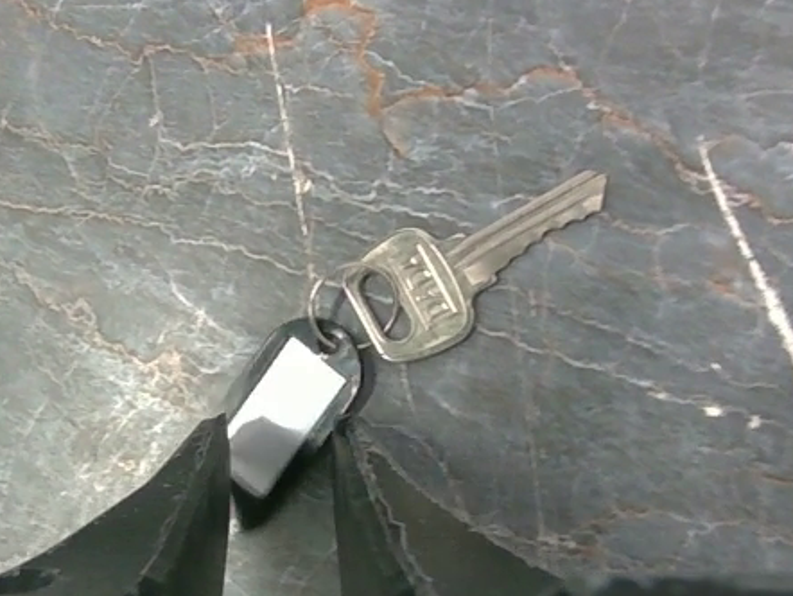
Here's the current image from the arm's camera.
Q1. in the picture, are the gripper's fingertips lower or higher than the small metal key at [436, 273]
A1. In the picture, the gripper's fingertips appear lower than the small metal key at [436, 273].

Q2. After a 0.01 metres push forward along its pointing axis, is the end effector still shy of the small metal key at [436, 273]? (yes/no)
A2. Yes

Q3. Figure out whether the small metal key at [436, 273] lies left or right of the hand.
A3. With the gripper as reference, the small metal key at [436, 273] sits to the right.

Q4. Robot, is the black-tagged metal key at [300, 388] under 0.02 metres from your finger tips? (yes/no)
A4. Yes

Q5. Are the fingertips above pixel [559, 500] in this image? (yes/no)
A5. Yes.

